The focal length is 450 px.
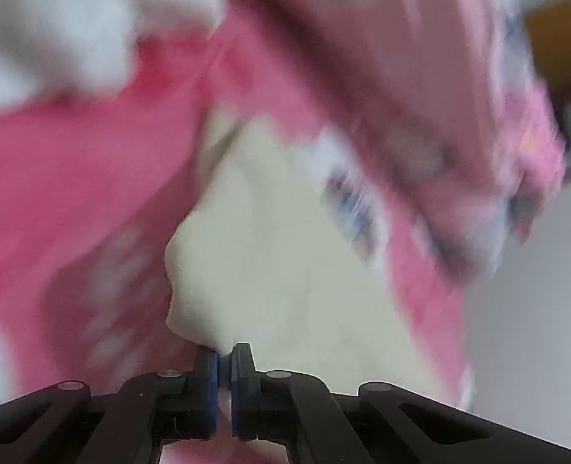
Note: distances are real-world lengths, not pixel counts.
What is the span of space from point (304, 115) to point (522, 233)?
917mm

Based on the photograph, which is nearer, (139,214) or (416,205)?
(139,214)

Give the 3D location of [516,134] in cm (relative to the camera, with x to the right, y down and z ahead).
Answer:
(39.7, -16.5, 69.3)

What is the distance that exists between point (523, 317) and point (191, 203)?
6.017 feet

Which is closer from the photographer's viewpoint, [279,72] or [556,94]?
[279,72]

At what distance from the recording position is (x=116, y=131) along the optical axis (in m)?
0.226

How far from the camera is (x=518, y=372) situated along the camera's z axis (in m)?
1.570

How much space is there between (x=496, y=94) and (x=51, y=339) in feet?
1.871

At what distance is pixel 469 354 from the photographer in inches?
69.02

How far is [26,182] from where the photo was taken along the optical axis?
163mm

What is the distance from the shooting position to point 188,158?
0.280 meters

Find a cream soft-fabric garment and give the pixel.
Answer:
(284,267)

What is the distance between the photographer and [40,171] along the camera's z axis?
17.2 cm

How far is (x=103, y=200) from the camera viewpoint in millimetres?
200

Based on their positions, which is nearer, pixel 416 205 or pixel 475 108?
pixel 475 108

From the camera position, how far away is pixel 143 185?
0.231m

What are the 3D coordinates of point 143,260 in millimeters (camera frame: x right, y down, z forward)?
(-68, 14, 211)

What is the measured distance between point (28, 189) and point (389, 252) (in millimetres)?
528
